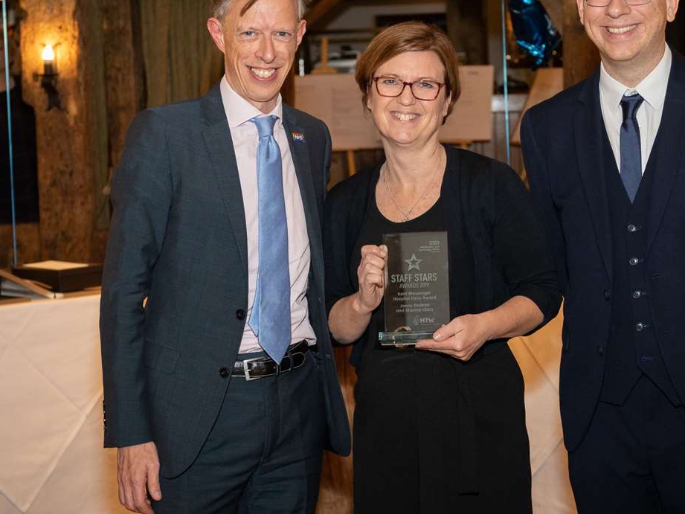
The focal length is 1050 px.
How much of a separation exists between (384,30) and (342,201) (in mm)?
381

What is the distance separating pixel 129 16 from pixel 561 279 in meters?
6.97

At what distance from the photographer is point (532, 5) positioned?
835 cm

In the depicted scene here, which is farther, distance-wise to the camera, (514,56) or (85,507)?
(514,56)

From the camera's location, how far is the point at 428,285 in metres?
2.03

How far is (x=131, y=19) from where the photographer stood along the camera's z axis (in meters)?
8.57

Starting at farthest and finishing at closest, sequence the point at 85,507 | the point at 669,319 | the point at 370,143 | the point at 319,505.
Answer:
the point at 370,143
the point at 85,507
the point at 319,505
the point at 669,319

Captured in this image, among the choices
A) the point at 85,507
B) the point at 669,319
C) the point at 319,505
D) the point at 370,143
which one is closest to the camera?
the point at 669,319

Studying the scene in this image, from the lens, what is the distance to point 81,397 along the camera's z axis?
3765 millimetres

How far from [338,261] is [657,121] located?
73 centimetres

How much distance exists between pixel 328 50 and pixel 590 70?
15.0 feet

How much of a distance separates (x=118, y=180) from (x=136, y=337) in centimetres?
31

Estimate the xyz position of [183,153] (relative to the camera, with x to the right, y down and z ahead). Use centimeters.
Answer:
(-31, -20, 208)

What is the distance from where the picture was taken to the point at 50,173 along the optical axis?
25.6ft

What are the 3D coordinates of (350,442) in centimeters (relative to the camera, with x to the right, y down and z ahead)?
(2, 41, 231)

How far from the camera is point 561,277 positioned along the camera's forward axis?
220 cm

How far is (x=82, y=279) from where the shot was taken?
12.6ft

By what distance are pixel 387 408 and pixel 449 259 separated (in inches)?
13.1

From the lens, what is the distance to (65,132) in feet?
25.4

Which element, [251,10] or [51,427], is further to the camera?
[51,427]

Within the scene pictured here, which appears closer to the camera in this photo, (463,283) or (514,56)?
(463,283)

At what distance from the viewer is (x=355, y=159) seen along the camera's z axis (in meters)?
9.21

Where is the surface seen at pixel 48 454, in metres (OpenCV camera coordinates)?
(-1.02, 0.68, 3.73)
